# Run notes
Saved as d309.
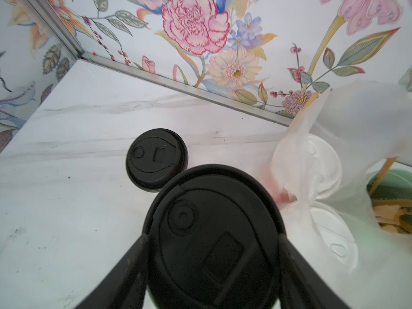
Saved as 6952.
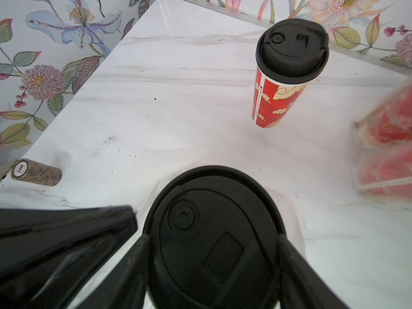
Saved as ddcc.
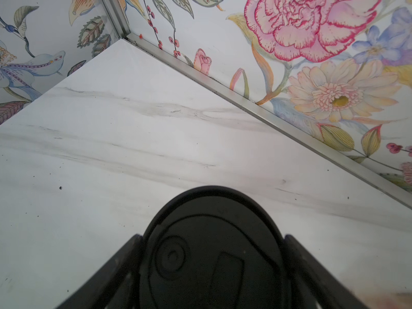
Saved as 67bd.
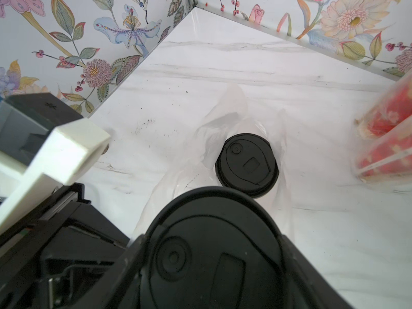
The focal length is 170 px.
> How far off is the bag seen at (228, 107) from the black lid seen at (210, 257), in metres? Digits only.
0.426
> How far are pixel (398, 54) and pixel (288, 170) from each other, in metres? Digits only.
0.410
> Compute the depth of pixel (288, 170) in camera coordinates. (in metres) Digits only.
0.395
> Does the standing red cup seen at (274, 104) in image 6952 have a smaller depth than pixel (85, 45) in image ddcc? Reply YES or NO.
YES
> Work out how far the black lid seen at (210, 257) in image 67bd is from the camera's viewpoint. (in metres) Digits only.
0.086
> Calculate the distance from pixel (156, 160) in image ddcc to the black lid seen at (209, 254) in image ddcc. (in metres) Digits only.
0.242
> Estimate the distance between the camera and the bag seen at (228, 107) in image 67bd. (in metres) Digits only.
0.472
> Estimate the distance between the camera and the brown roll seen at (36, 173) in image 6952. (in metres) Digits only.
0.354
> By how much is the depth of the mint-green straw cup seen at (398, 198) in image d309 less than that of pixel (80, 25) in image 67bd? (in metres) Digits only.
0.201
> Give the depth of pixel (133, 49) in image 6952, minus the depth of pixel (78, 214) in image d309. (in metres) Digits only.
0.085
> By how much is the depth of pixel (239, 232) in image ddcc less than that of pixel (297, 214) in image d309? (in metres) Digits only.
0.116
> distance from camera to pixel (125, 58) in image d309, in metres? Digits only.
0.547
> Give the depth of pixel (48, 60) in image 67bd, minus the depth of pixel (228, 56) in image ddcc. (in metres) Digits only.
0.111
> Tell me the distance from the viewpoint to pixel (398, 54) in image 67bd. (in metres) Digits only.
0.420
